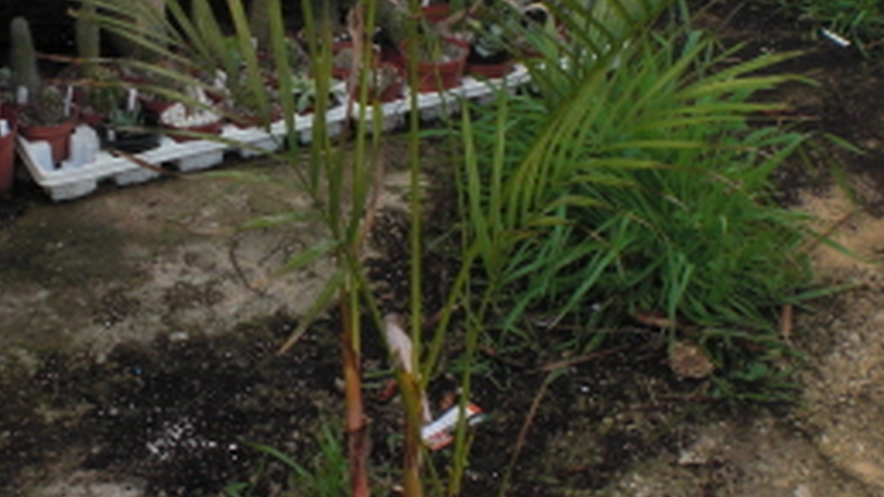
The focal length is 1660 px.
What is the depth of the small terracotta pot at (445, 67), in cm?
462.9
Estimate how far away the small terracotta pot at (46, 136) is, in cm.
433.6
